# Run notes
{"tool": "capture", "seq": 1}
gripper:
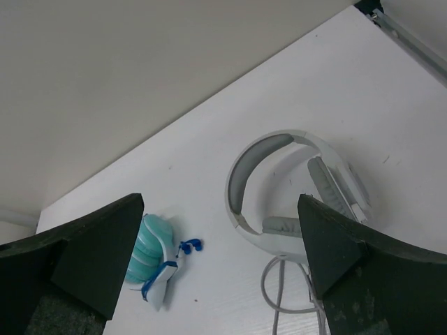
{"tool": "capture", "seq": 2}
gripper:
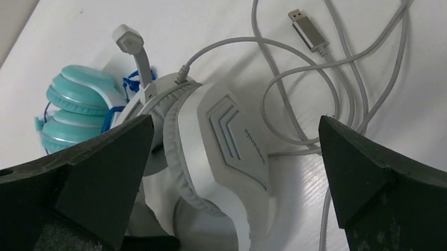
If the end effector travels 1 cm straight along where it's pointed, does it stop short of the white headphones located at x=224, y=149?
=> yes
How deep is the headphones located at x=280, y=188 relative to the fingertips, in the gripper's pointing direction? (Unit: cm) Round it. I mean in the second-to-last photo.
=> about 20 cm
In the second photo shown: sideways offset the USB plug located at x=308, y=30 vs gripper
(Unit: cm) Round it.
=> 6 cm to the right
